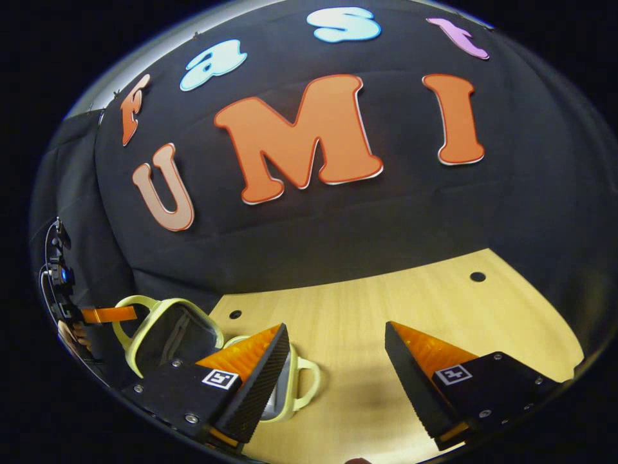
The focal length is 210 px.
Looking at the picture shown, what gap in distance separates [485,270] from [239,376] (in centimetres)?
76.4

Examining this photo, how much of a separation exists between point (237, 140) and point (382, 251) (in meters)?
0.53

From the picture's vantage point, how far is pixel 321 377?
361 millimetres

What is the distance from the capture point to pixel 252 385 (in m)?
0.07

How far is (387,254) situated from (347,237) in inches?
5.86

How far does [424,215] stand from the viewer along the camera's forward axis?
508 mm

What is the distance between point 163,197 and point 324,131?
0.51 m

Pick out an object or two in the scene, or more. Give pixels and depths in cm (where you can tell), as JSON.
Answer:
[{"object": "light wooden table", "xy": [367, 302], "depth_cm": 57.1}, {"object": "suitcase", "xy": [174, 336]}]

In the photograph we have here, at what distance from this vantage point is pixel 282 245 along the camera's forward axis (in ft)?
1.95

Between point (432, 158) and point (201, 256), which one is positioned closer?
point (432, 158)

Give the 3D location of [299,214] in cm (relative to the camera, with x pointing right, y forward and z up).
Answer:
(-2.6, 53.2, 5.2)

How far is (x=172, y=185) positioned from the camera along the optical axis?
49.1 cm

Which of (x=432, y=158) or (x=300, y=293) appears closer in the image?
(x=432, y=158)

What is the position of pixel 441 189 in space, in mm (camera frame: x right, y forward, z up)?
(347, 457, 134)

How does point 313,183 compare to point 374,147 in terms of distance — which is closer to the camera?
point 374,147

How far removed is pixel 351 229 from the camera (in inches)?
21.69

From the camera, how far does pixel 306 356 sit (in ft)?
1.45

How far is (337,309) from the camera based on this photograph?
58.4 cm
